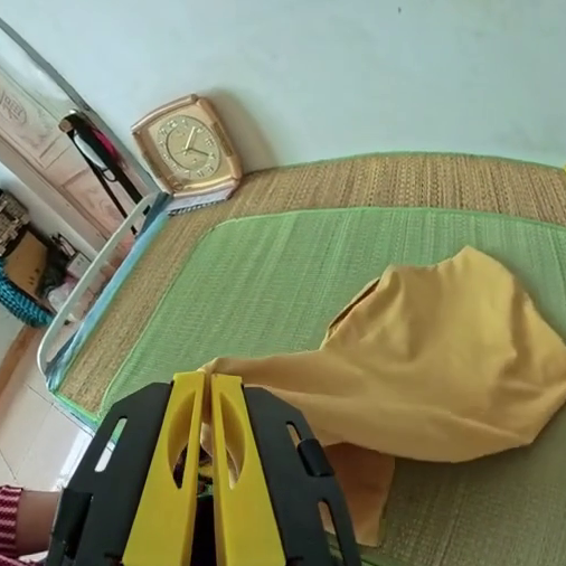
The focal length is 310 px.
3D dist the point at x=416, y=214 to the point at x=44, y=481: 231cm
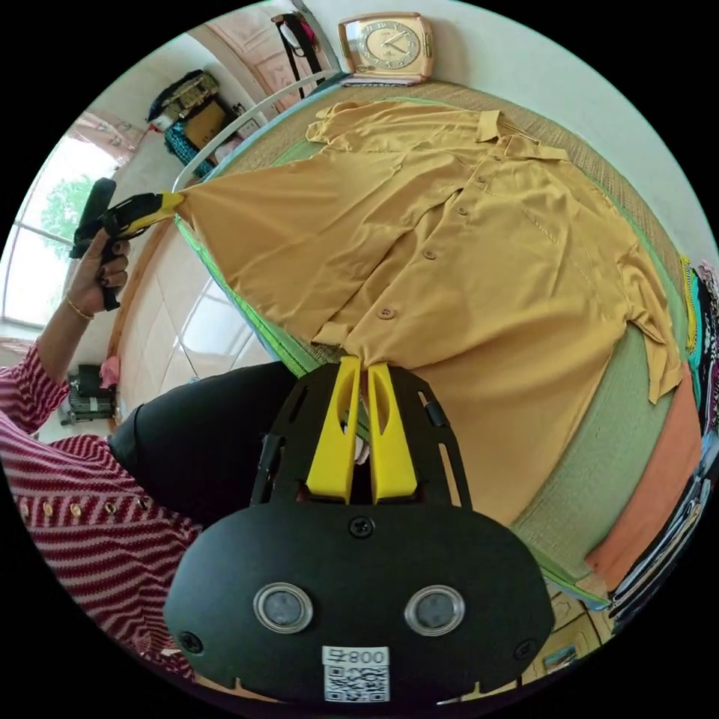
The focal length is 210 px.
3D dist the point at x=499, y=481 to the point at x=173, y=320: 228cm
